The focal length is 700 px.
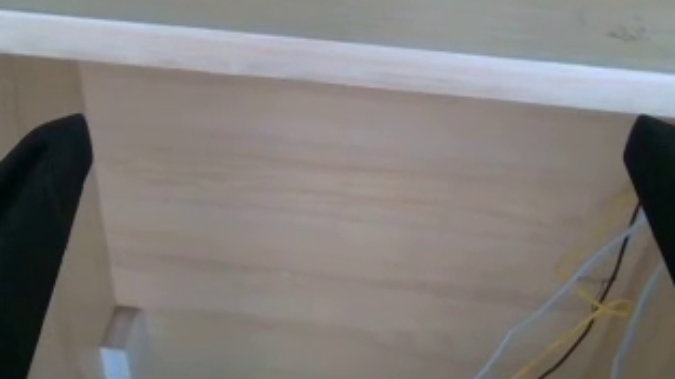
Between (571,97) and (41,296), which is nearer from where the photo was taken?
(41,296)

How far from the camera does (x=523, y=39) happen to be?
236 mm

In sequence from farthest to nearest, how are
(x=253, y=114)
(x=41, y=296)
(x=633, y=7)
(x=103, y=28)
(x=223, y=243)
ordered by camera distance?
(x=223, y=243), (x=253, y=114), (x=633, y=7), (x=103, y=28), (x=41, y=296)

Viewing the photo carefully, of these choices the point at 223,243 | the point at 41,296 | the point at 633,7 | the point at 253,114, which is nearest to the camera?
the point at 41,296

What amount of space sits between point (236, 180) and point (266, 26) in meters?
0.630

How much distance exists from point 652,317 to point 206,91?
1.906 feet

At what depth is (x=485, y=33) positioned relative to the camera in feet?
0.781

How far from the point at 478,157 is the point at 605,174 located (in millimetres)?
147

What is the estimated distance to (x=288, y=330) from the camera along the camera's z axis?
1.016 m

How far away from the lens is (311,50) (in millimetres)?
216

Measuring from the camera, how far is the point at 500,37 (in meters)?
0.235

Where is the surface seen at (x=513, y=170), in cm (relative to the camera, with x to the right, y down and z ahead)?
(20.0, -2.2, 81.7)

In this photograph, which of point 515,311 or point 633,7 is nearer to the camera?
point 633,7

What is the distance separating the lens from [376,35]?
0.227 metres

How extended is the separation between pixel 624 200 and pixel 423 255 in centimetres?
25.1

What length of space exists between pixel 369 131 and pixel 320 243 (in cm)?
18.4

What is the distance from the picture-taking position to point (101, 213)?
88.7 cm

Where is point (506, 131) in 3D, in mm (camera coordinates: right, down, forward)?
(185, -64, 783)

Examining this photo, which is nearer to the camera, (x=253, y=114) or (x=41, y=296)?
(x=41, y=296)

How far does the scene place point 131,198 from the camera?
34.16 inches

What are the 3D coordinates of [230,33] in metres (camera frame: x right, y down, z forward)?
(-0.035, -0.050, 0.218)

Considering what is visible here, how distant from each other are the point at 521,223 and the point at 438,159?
0.472 feet

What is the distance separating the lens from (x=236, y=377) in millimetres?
1094
